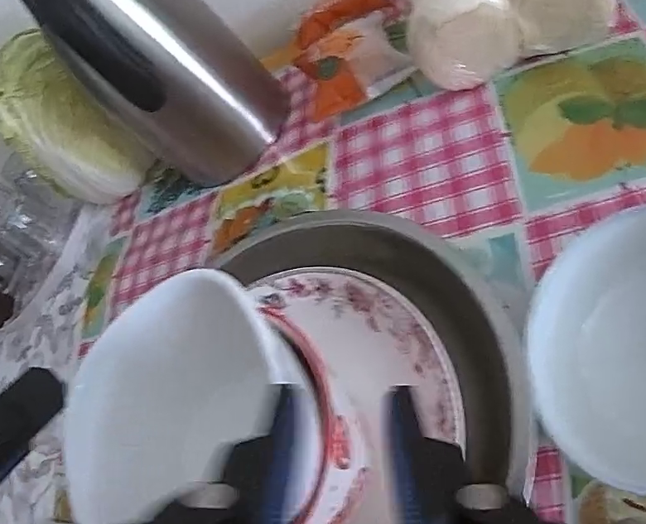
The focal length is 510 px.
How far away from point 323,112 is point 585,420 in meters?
0.285

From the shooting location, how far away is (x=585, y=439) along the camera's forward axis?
16.5cm

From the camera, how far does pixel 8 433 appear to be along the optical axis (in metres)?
0.133

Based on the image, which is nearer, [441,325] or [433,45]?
[441,325]

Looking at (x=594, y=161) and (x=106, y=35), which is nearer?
(x=594, y=161)

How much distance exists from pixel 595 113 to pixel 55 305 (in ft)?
1.854

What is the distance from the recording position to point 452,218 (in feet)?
0.969

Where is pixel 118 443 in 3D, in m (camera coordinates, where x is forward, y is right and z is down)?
(0.195, -0.087, 0.077)

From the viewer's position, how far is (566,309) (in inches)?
7.54

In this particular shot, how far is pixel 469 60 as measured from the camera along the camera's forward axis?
0.311 metres

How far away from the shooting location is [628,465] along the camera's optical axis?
0.151 m

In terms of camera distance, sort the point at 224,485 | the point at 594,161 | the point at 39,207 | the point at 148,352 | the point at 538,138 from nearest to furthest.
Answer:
1. the point at 224,485
2. the point at 148,352
3. the point at 594,161
4. the point at 538,138
5. the point at 39,207

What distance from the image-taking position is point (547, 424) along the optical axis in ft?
0.538

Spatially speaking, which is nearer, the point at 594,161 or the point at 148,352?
the point at 148,352

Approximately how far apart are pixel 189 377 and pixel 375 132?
0.760 feet

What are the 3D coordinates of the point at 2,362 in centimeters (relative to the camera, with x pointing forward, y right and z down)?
(56.8, -42.3, 13.1)

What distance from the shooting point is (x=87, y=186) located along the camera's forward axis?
1.601 ft

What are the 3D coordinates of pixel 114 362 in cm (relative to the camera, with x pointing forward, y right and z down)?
(20.3, -8.9, 4.3)

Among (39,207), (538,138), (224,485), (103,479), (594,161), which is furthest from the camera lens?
(39,207)

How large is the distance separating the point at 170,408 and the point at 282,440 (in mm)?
131

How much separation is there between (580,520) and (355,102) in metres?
0.314

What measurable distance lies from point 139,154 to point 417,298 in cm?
38.2

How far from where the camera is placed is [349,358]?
25.4cm
